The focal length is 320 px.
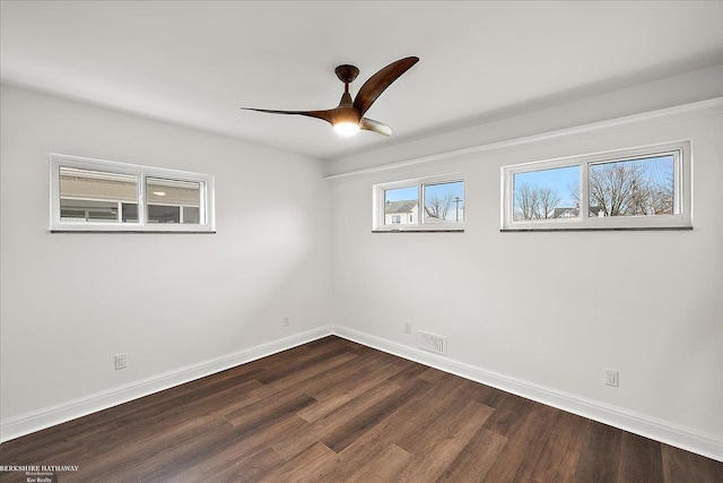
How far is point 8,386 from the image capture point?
7.29 ft

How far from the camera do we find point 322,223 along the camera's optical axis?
4.36 m

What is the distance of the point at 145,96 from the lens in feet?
7.84

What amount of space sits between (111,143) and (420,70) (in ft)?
8.25

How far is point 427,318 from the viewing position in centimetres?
345

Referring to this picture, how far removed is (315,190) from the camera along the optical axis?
4273 mm

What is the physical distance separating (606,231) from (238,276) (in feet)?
11.0

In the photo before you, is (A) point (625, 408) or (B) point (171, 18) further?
(A) point (625, 408)

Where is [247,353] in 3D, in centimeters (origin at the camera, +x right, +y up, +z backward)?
(-125, -123, -355)

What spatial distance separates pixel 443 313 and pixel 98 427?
2.99 m

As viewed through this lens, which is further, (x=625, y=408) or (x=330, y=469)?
(x=625, y=408)

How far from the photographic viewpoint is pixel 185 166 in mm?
3086

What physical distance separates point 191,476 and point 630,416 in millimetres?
2929

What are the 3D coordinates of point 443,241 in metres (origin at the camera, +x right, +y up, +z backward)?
(0.84, 0.00, -3.31)

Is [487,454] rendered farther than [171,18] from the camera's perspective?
Yes

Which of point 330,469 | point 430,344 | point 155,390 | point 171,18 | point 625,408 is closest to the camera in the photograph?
point 171,18

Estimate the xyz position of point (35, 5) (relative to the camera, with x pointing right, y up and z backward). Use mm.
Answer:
(-1452, 1052, -1437)

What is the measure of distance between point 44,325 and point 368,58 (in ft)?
9.64

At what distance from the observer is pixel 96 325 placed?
258 cm

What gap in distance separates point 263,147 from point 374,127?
2.03 meters

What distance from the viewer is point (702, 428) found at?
2055mm

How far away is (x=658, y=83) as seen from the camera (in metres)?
2.17

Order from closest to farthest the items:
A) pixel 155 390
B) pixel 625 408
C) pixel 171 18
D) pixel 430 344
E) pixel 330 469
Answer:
1. pixel 171 18
2. pixel 330 469
3. pixel 625 408
4. pixel 155 390
5. pixel 430 344
